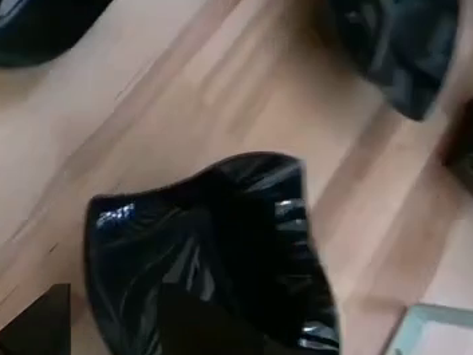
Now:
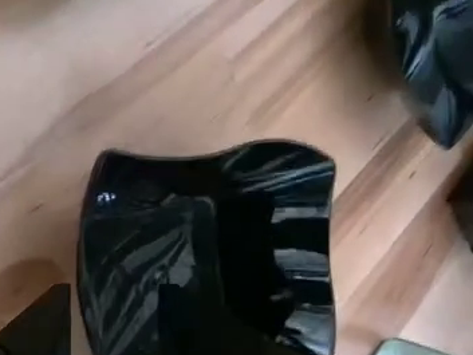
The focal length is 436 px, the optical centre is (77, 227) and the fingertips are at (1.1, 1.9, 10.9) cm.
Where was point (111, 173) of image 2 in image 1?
[102, 213]
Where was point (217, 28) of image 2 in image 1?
[179, 66]
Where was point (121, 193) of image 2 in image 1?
[117, 225]
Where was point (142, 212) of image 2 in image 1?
[138, 238]
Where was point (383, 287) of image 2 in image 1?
[395, 258]
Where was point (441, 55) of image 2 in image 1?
[390, 40]
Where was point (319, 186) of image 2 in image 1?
[295, 184]
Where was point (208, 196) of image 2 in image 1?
[203, 208]
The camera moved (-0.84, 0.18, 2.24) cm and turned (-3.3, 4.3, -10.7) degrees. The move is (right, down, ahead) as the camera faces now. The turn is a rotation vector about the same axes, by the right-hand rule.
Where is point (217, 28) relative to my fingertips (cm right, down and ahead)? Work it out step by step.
Same point in image 1: (179, 66)
Lens distortion: small
Without the rotation = (179, 66) rotated by (3.3, -4.3, 10.7) degrees = (177, 59)
Disparity in x = 177 - 217 = -40 px
Pixels from centre = 177 - 77 = 100 px
Depth = (focal length * move right - pixels from centre * move ahead) / disparity = (436 * (-0.84) - 100 * 2.24) / (-40) = (-366.24 - 224) / (-40) = -590.24 / (-40) = 14.8 cm
Right of the camera = (x - centre x) * depth / focal length = (217 - 77) * 14.8 / 436 = 4.8 cm
Down from the camera = (y - centre y) * depth / focal length = (28 - 227) * 14.8 / 436 = -6.8 cm
Offset = (right, down, depth) - fingertips = (4.8, -6.8, 14.8) - (1.1, 1.9, 10.9) = (3.7, -8.7, 3.9) cm
Is that point where the fingertips would close? no
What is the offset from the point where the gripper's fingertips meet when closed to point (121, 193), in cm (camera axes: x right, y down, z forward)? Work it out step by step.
Same point in image 1: (117, 225)
Lens distortion: small
Without the rotation = (117, 225) rotated by (3.3, -4.3, 10.7) degrees = (86, 204)
Disparity in x = 86 - 121 = -35 px
Pixels from centre = 86 - 77 = 9 px
Depth = (focal length * move right - pixels from centre * move ahead) / disparity = (436 * (-0.84) - 9 * 2.24) / (-35) = (-366.24 - 20.16) / (-35) = -386.4 / (-35) = 11.0 cm
Right of the camera = (x - centre x) * depth / focal length = (121 - 77) * 11.0 / 436 = 1.1 cm
Down from the camera = (y - centre y) * depth / focal length = (193 - 227) * 11.0 / 436 = -0.9 cm
Offset = (right, down, depth) - fingertips = (1.1, -0.9, 11.0) - (1.1, 1.9, 10.9) = (0.0, -2.8, 0.1) cm
Is that point where the fingertips would close? no
